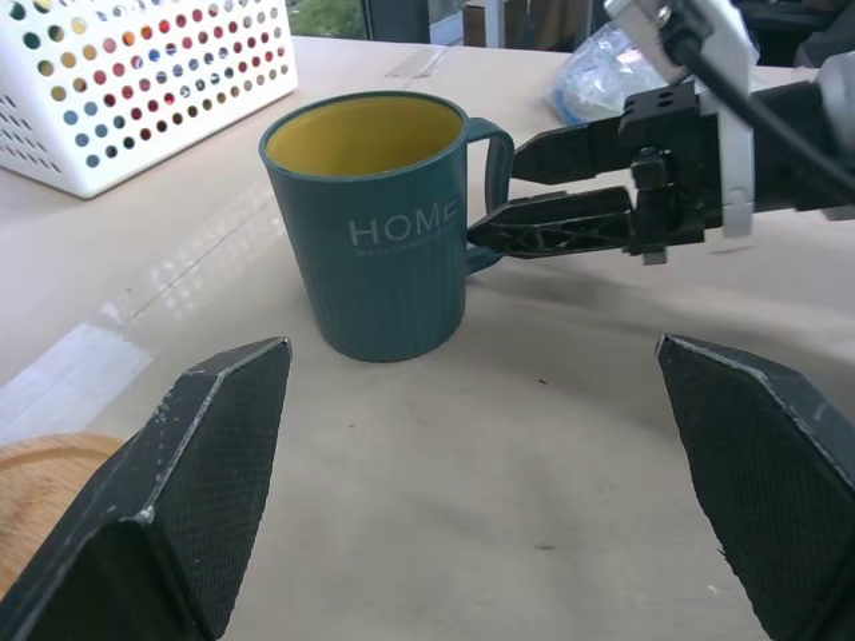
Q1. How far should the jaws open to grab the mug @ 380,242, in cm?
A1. ~7.2 cm.

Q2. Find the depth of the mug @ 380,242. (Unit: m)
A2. ~0.192 m.

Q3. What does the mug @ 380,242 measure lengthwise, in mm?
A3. ~116 mm.

